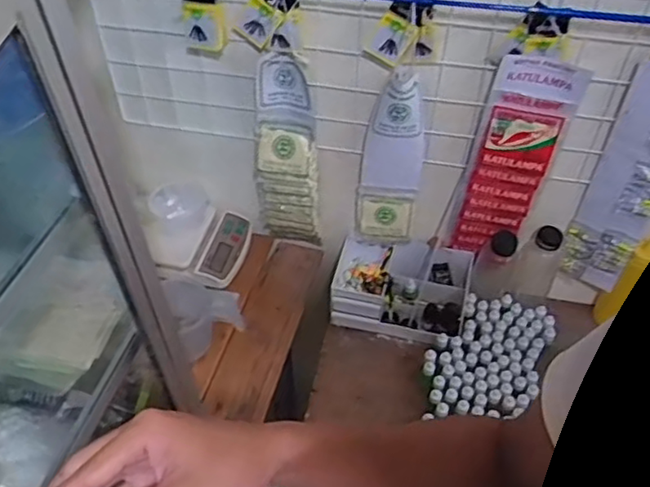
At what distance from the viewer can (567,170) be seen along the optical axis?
918mm

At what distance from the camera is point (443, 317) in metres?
1.051

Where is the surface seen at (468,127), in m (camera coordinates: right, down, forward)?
(0.206, -0.167, 0.906)

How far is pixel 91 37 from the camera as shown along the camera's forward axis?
0.925 m

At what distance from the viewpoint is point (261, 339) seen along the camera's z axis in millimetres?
991

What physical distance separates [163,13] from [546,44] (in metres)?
0.506

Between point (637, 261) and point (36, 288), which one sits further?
point (637, 261)

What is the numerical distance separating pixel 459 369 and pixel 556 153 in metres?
0.359

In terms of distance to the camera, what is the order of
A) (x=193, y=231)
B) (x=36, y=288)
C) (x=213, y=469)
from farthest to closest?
(x=193, y=231) > (x=36, y=288) > (x=213, y=469)

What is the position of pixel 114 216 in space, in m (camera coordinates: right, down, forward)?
(-0.187, -0.024, 0.562)

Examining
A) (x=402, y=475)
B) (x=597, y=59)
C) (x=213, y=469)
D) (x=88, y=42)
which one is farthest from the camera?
(x=88, y=42)

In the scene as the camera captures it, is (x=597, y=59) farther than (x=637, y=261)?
No

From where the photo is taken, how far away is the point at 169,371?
28.67 inches

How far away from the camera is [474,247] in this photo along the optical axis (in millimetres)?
1060

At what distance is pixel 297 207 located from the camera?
1.036 m

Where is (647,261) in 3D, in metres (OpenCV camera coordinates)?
(0.500, 0.027, 0.980)

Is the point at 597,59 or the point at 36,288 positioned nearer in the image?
the point at 36,288

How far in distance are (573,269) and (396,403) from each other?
0.370 meters

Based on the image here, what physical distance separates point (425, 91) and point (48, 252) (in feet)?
1.745

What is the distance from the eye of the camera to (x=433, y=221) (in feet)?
3.429

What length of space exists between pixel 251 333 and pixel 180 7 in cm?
48.7

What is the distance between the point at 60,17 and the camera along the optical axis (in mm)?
452

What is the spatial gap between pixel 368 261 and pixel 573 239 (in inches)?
13.17
